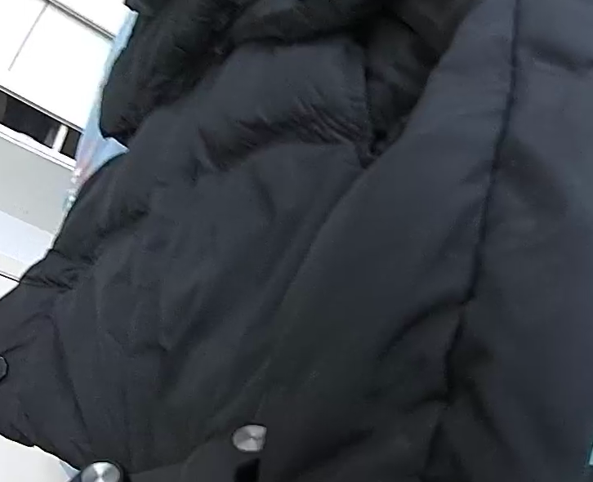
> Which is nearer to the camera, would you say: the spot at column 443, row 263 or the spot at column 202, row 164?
The spot at column 443, row 263
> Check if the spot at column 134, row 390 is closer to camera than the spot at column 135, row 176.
Yes
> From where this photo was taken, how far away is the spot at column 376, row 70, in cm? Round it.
22 centimetres
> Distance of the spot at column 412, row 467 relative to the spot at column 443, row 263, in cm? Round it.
3 centimetres
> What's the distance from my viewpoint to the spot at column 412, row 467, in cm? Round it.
7 centimetres
